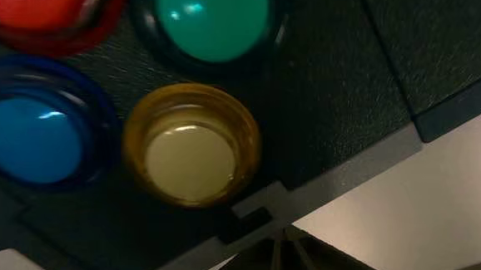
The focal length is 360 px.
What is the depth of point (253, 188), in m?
0.097
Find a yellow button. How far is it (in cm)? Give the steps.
Position in the image: (191, 153)
Edges: (123, 145), (261, 145)
Span in pixels = 261 - 123 = 138 px
True span ≈ 3.3 cm
Depth = focal length × true span / span in pixels = 360 × 3.3 / 138 = 8.6 cm
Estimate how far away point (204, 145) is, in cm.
8.0
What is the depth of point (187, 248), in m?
0.106
